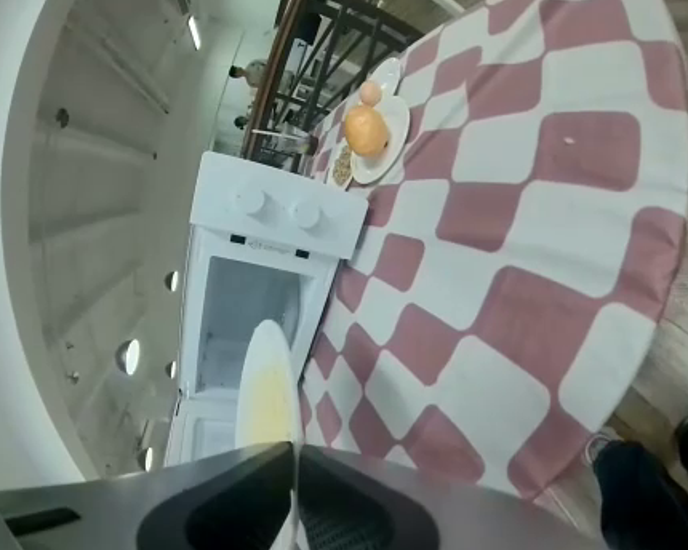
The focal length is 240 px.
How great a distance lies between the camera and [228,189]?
0.277 m

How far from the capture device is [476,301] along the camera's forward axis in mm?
197

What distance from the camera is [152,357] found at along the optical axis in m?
3.892

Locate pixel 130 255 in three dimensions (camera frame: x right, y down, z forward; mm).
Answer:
(-3755, -532, 3332)

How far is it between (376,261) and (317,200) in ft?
0.377

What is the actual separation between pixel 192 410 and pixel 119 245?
4.298m

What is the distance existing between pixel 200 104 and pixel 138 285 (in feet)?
11.962

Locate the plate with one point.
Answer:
[264,384]

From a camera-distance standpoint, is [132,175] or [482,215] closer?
[482,215]

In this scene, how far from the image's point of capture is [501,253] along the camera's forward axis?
0.610ft

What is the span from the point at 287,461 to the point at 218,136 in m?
5.113

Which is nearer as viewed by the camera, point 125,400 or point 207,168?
point 207,168

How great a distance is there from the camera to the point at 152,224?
11.952 feet

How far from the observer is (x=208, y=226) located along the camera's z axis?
28.1cm

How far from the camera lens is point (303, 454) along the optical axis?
82mm

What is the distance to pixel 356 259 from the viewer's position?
1.275ft

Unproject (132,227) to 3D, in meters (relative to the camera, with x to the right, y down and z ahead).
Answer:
(-3.616, -1.008, 3.268)

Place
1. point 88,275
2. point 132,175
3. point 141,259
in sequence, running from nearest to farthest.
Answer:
point 88,275 < point 132,175 < point 141,259
